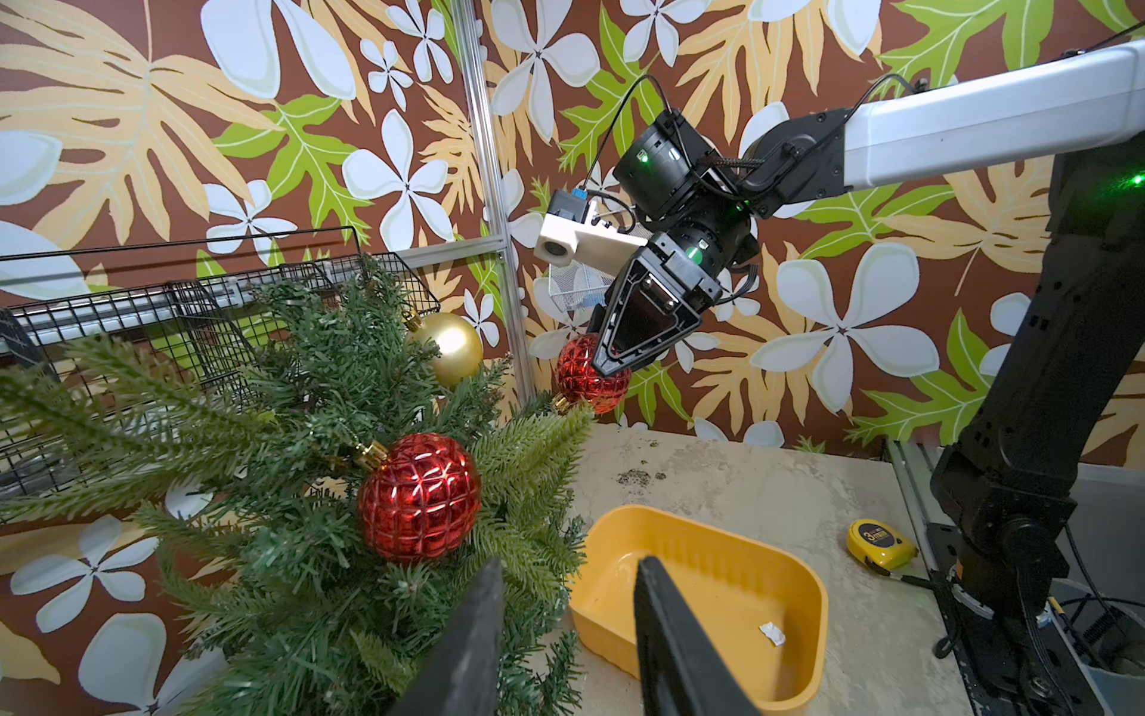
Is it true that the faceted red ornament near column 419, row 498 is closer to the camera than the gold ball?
yes
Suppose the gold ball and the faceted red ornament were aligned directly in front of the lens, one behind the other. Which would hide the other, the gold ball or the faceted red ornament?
the faceted red ornament
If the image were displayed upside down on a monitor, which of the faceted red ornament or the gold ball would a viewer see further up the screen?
the faceted red ornament
